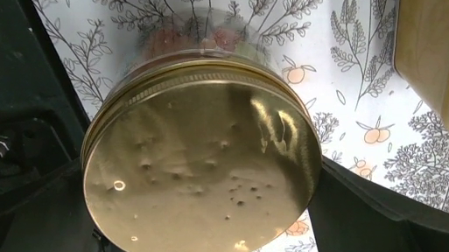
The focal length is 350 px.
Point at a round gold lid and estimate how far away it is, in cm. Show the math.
Pixel: (201, 158)
Endpoints: (84, 187), (317, 140)
Size in the image = sqrt((317 - 84)**2 + (187 - 140)**2) = 238 px
Real size ~ 7.8 cm
Distance from the camera = focal length * real size / size in the image = 350 * 7.8 / 238 = 11.5 cm
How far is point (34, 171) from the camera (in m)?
0.21
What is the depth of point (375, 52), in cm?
17.0
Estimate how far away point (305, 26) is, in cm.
16.2
